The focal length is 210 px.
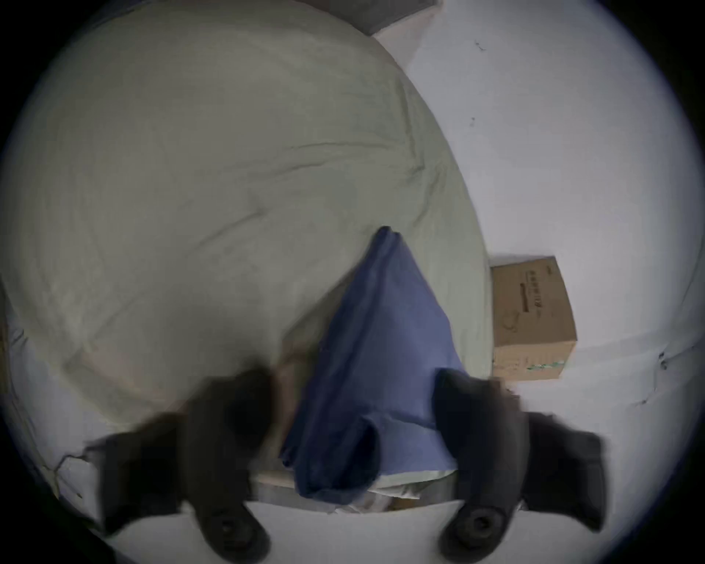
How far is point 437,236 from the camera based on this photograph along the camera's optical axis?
1.075 feet

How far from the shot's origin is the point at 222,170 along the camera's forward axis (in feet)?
0.265

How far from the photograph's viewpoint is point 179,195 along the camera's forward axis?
6.5 centimetres

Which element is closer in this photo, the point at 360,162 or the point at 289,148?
the point at 289,148

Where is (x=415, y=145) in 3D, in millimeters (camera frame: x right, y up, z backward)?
(118, 262, -331)

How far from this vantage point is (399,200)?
0.228 m

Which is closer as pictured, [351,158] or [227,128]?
[227,128]

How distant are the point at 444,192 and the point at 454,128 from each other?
623mm

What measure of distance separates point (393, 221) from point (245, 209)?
0.154 meters

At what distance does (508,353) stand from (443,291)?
933 millimetres

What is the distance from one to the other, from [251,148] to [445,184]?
528 mm

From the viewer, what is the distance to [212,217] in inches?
3.05

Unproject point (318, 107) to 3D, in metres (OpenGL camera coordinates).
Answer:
(-0.030, 0.151, -0.137)

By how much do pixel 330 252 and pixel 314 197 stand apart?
3.8 centimetres

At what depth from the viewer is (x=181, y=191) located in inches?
2.56

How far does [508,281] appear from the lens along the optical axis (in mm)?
1073

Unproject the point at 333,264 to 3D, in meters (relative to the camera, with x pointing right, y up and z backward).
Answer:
(-0.013, 0.012, -0.136)

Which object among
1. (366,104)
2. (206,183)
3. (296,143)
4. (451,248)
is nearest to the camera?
(206,183)

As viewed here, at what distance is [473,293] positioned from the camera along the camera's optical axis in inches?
22.51

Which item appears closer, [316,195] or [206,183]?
[206,183]

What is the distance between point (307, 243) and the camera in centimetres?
12.0

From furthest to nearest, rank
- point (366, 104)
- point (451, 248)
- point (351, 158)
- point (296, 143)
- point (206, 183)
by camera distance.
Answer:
point (451, 248), point (366, 104), point (351, 158), point (296, 143), point (206, 183)

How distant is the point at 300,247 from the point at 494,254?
140.3 cm
